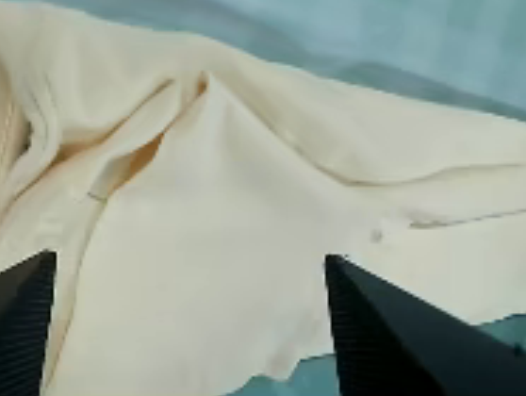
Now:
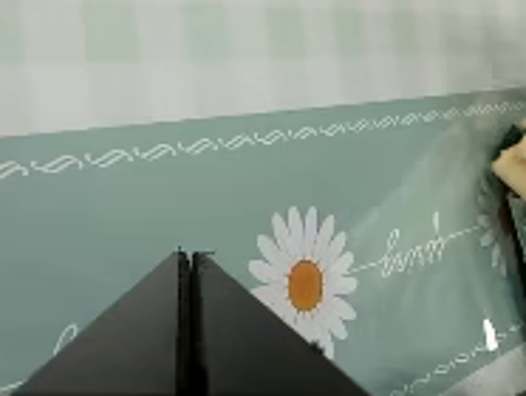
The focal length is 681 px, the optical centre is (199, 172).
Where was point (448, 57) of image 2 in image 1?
out of view
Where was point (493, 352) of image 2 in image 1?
out of view
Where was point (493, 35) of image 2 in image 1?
out of view
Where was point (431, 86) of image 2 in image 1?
out of view
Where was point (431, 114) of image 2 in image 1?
out of view
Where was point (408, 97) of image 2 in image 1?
out of view
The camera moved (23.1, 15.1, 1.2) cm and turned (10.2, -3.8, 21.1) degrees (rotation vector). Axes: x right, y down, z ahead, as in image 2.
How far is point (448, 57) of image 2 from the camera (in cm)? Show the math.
Match in image 1: out of view, so can't triangulate
Depth by eye ≈ 64.1 cm
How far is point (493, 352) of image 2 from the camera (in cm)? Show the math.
Match in image 1: out of view, so can't triangulate
Depth by eye ≈ 65.2 cm
